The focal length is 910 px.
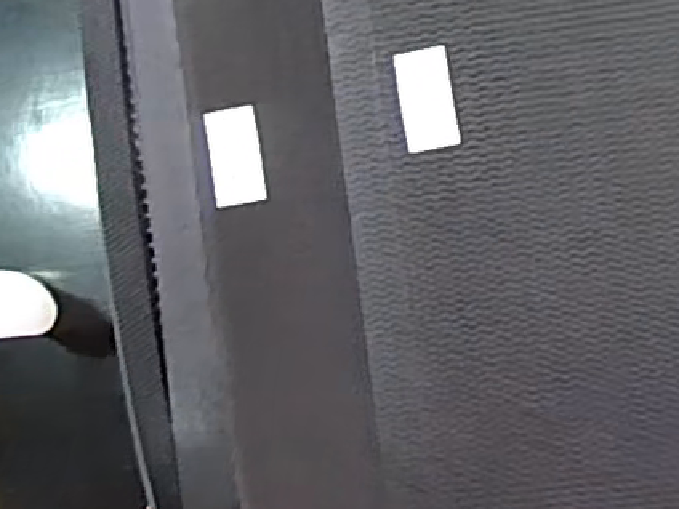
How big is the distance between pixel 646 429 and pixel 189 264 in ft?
0.816

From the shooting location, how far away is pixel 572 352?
445 mm

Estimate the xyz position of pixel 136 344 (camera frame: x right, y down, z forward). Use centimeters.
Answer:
(-10.4, 4.8, 48.0)

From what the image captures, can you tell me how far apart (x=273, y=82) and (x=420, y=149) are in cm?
8.6

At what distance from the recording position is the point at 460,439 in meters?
0.453

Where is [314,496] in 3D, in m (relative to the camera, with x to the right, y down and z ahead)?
(-0.012, 0.125, 0.464)

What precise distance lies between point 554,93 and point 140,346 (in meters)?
0.248

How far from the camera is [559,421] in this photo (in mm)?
445

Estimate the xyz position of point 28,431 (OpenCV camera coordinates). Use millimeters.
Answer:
(-188, 108, 564)

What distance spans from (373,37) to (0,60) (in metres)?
0.221

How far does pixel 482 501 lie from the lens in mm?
450

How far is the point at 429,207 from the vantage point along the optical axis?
0.458m

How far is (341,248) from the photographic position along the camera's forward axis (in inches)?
18.51

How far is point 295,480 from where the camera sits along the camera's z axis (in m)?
0.467

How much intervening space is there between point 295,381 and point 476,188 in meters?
0.136

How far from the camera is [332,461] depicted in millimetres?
465

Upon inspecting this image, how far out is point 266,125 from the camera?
48.0 centimetres
